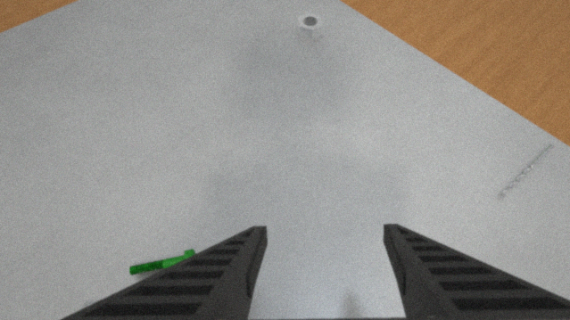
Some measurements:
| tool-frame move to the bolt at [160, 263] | Left 9 centimeters, down 5 centimeters and forward 6 centimeters. |
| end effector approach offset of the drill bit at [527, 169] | 11 centimeters. |
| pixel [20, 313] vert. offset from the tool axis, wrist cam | Down 6 centimeters. |
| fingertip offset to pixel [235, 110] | Left 6 centimeters, up 3 centimeters and forward 14 centimeters. |
